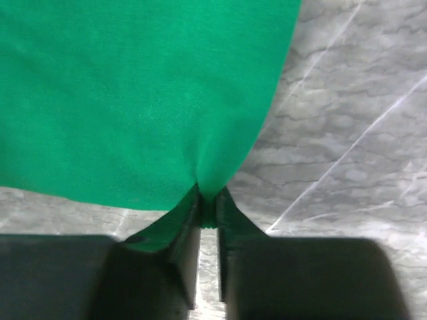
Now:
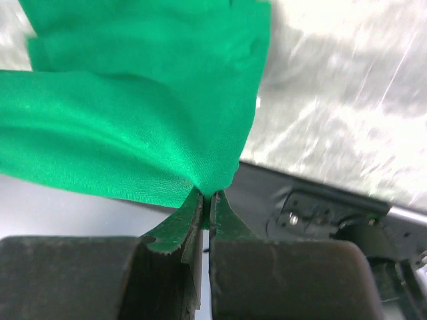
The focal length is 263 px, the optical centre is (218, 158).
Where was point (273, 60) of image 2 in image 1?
hidden
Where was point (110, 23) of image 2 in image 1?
hidden
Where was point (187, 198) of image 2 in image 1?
on the gripper
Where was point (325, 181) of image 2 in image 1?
out of view
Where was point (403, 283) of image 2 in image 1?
moved
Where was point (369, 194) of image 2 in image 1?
out of view
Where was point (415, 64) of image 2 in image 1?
out of view
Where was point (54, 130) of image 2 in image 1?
out of view
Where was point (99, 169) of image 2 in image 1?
out of view
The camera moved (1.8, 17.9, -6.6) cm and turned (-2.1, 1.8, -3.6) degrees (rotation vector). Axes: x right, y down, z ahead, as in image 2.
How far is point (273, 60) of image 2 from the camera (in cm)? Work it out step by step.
In image 1: hidden, so can't triangulate
Estimated depth ≈ 24.8 cm
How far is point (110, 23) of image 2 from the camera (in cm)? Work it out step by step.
In image 1: hidden, so can't triangulate
Estimated depth ≈ 24.6 cm
